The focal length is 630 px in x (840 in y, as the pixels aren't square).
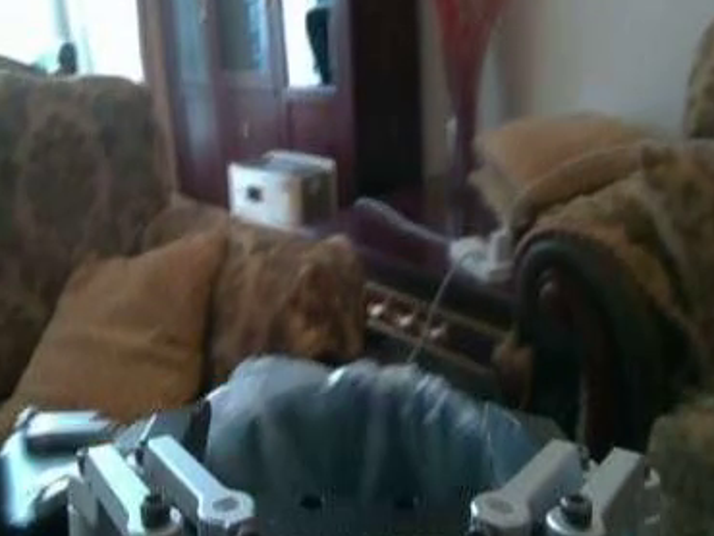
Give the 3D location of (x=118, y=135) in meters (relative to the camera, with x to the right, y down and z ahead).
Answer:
(-0.616, -0.255, 1.568)

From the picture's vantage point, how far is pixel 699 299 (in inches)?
50.96

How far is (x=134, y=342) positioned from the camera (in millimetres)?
1227

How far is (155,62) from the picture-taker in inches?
140.13

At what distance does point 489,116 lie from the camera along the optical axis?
246.9cm

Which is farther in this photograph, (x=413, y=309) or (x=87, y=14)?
(x=87, y=14)

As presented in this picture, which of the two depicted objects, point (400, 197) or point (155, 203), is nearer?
point (155, 203)

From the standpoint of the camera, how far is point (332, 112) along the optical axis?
256.1 cm

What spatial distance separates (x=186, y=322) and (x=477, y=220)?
1.072m

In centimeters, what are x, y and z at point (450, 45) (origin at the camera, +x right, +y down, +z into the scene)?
(34.1, -61.6, 231.1)

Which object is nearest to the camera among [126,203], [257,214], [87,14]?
[126,203]

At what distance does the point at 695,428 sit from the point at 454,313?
0.644 metres

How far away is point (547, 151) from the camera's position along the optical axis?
72.75 inches

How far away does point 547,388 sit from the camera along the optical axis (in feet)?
4.929

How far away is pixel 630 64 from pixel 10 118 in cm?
183.2

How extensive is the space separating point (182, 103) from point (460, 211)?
1.973m

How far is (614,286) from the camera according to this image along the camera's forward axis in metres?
1.301

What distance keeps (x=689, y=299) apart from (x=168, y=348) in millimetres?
1038

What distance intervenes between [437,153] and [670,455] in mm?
1636

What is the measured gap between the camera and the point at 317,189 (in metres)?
2.321

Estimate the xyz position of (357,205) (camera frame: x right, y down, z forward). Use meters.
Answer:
(-0.001, -0.171, 2.271)

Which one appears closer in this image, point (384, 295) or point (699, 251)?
point (699, 251)

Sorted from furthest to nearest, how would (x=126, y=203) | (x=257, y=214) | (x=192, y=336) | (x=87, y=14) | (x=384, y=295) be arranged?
(x=87, y=14) > (x=257, y=214) > (x=384, y=295) > (x=126, y=203) > (x=192, y=336)
